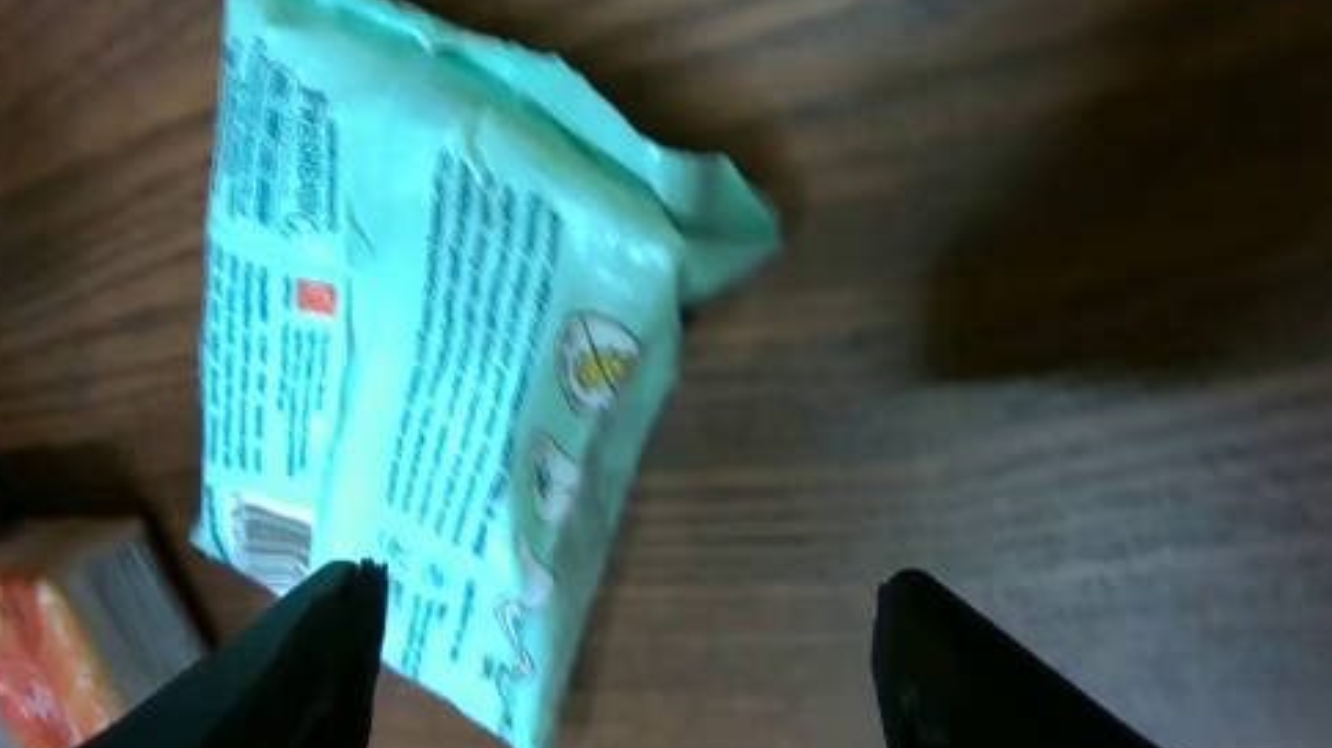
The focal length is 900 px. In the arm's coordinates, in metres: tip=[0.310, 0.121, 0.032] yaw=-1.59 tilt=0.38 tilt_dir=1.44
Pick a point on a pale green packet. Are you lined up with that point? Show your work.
Pale green packet: pixel (466, 243)
Spot straight below the gripper: (736, 429)
Gap right in the image ≈ -0.027 m
Gap up in the image ≈ 0.033 m
Image right, in the arm's axes = (cos(yaw), sin(yaw)) = (cos(-1.59), sin(-1.59)) = (-0.019, -1.000)
Image up, in the arm's axes = (-sin(yaw), cos(yaw)) = (1.000, -0.019)
Move = gap right * image right + gap up * image up = -0.027 * (-0.019, -1.000) + 0.033 * (1.000, -0.019) = (0.034, 0.026) m
Target = tip + move = (0.310, 0.121) + (0.034, 0.026) = (0.344, 0.147) m
Length of the move = sqrt(0.034^2 + 0.026^2) = 0.043 m
Lined up (within 0.02 m)? 0.043 >= 0.02, so no
